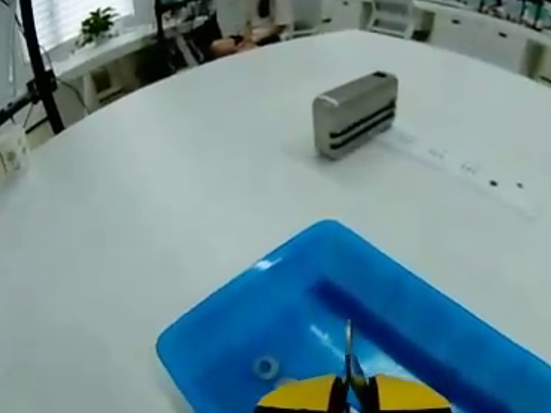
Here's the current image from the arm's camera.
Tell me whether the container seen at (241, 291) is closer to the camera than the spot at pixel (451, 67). Yep
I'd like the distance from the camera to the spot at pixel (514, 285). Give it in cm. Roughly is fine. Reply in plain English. From the viewpoint of this photo, the spot at pixel (514, 285) is 18 centimeters away.
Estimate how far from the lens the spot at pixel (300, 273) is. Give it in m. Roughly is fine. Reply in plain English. The spot at pixel (300, 273) appears at a camera distance of 0.18 meters.
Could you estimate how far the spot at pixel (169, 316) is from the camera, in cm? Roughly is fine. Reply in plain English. The estimated depth of the spot at pixel (169, 316) from the camera is 20 centimeters.
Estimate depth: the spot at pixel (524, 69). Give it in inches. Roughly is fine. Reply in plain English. The distance between the lens and the spot at pixel (524, 69) is 65 inches.
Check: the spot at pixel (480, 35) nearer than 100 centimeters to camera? Nope
